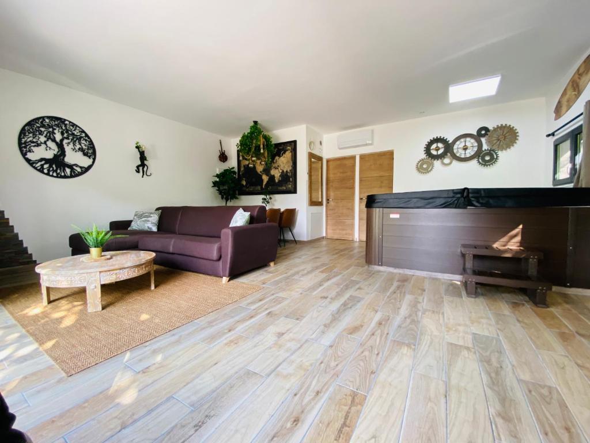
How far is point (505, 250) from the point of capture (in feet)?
7.42

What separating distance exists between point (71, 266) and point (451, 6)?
4.02 m

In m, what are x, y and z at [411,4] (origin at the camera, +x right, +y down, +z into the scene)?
(1.02, -1.89, 2.01)

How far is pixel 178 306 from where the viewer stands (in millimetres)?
1990

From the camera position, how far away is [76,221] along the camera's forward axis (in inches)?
139

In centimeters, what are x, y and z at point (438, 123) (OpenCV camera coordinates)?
(277, -189, 445)

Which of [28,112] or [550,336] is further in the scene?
[28,112]

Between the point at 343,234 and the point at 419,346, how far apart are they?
425cm

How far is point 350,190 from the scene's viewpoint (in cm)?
546

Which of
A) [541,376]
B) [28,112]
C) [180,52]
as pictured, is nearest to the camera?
[541,376]

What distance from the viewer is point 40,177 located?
3.21 m

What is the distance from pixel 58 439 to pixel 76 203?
3.81 metres

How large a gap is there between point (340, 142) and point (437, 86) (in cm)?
228

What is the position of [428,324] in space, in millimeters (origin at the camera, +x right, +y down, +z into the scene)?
(959, 740, 1653)

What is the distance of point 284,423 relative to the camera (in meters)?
0.91

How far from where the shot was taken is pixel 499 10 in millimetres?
2066

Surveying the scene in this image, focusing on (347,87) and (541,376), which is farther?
(347,87)

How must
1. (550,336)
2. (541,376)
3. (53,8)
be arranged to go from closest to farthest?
(541,376) < (550,336) < (53,8)

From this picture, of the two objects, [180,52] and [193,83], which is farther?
[193,83]

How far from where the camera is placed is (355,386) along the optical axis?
110 cm

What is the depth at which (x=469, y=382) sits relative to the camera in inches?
43.8

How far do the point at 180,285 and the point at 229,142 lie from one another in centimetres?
454

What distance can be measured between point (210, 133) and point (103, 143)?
2255mm
